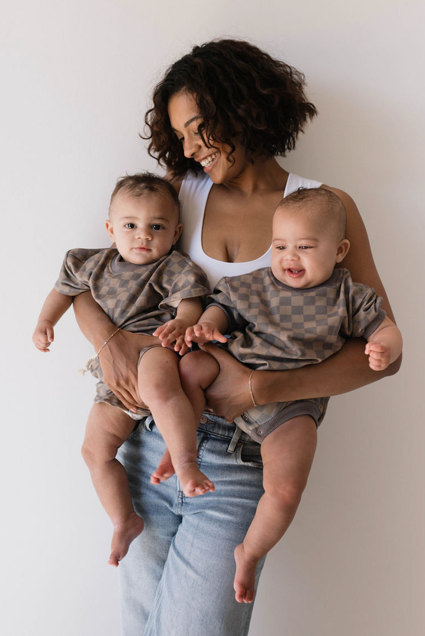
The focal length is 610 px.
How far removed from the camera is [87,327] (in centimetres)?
155

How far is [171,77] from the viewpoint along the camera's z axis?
5.42 ft

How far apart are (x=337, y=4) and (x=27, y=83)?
3.21 feet

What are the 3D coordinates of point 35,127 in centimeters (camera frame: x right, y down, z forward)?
(-54, -59, 187)

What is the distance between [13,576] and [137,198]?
4.24ft

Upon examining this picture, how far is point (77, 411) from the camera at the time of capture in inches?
76.4

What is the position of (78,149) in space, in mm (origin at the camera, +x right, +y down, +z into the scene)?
(-413, -521, 1876)

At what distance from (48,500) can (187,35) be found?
152 cm

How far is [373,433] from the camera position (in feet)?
6.20

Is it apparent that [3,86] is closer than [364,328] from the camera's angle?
No

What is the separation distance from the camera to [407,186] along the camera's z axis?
1.83 metres

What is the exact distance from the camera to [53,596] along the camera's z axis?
6.56 ft

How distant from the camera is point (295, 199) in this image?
4.76 feet

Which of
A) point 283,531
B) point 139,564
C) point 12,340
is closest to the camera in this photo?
point 283,531

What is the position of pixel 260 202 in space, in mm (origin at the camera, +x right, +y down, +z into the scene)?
(132, -320, 1668)

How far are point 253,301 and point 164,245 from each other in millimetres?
305

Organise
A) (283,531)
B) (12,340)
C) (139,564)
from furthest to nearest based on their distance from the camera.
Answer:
(12,340) → (139,564) → (283,531)

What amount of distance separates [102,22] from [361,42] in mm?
797

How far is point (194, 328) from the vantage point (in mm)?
1342

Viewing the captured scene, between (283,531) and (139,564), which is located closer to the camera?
(283,531)

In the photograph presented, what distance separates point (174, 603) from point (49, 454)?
2.26 feet

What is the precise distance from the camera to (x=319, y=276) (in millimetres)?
1415

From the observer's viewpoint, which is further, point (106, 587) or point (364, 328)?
point (106, 587)
